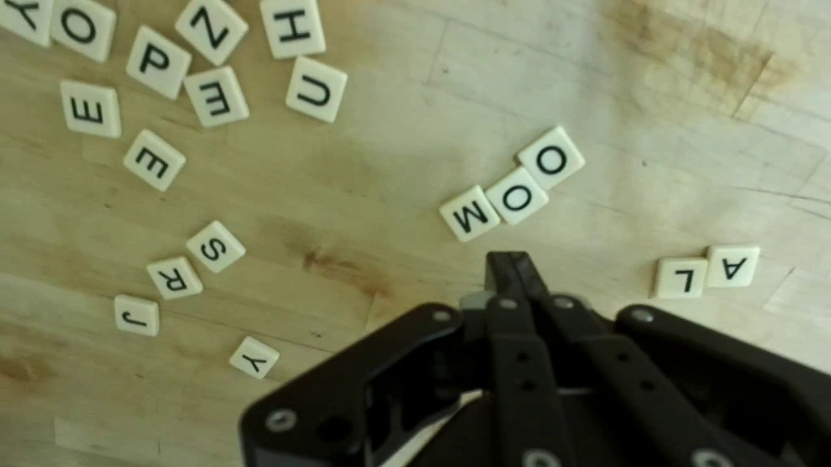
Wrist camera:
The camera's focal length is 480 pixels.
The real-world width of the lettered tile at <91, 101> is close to 0.02 m.
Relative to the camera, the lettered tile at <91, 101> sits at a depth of 0.18 m.
